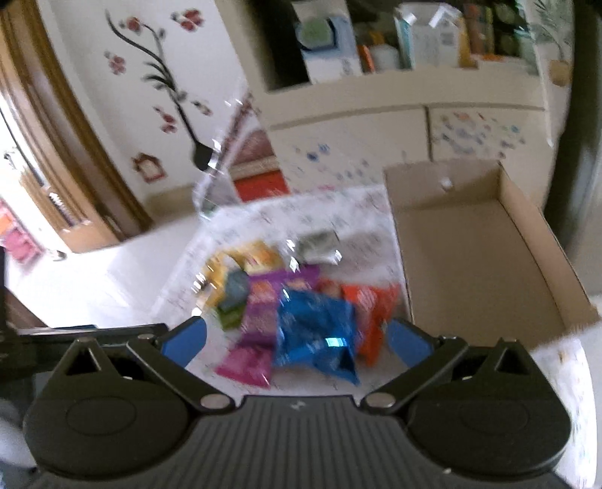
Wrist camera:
Input: If you push the cardboard box at x=488, y=270 toward the centre of the photo, on which side of it are you, left or right?
a. left
b. right
Output: b
Input: Sliding the cardboard box at x=488, y=270 straight sideways out of the frame, which way is the shorter trip, right or left?
a. right
b. left
Output: a
